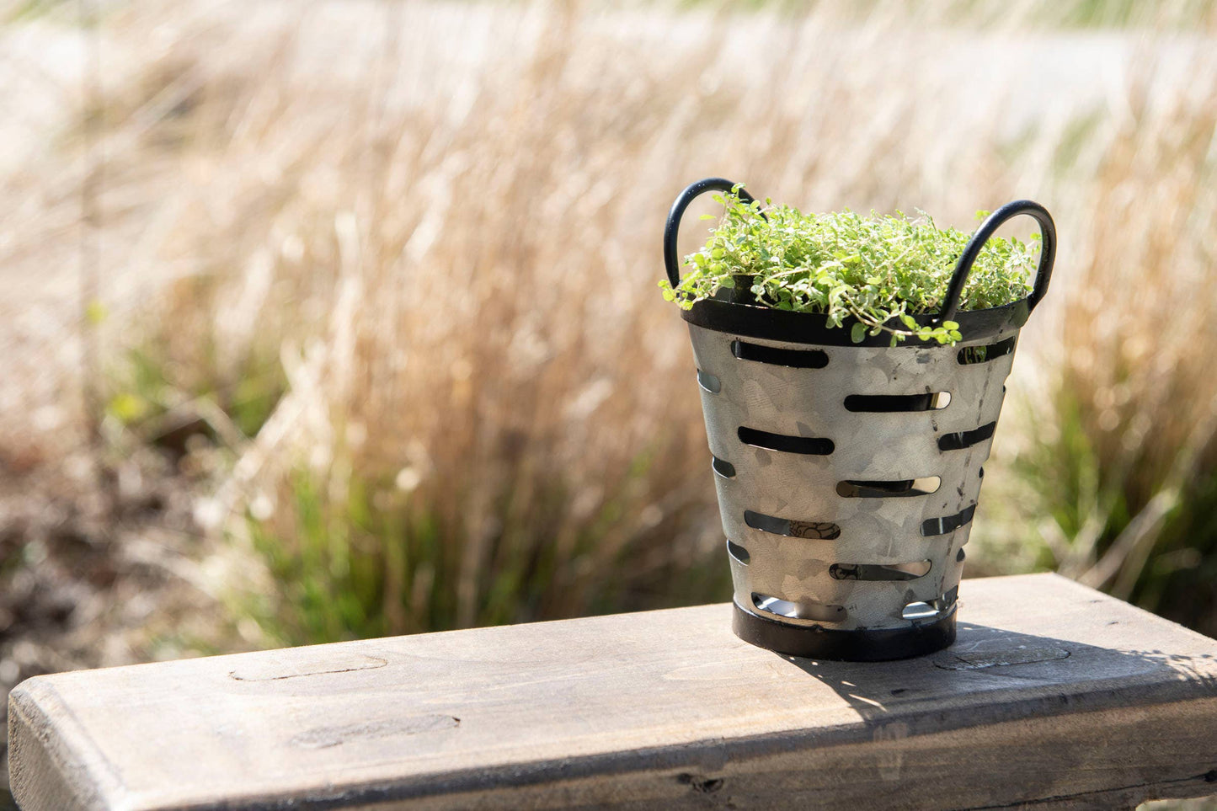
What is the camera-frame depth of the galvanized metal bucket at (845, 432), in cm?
132.8
